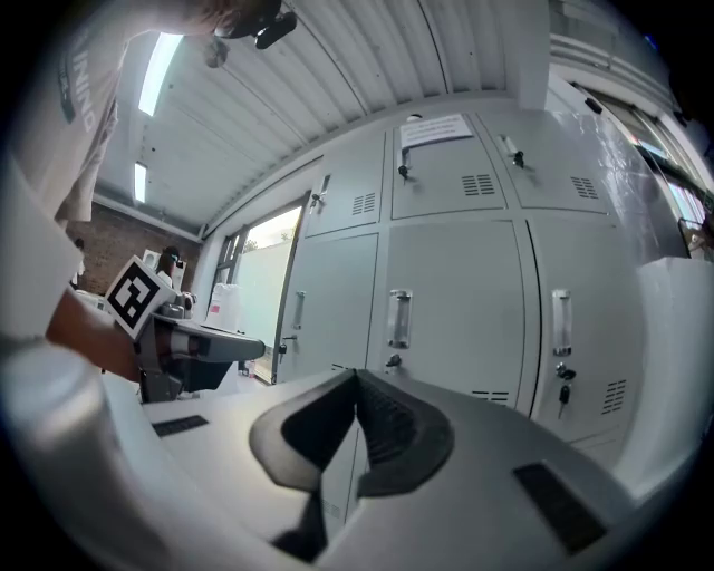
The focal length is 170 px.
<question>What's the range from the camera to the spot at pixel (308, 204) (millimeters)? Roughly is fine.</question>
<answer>555</answer>
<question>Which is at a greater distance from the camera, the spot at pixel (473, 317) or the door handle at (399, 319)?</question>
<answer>door handle at (399, 319)</answer>
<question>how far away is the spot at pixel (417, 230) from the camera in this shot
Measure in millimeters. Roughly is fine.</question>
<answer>346</answer>
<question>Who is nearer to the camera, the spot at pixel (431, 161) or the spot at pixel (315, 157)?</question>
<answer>spot at pixel (431, 161)</answer>
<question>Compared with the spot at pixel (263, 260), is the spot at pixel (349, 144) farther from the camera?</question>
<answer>Nope</answer>
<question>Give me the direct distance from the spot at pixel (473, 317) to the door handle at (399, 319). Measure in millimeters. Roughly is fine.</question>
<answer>133</answer>
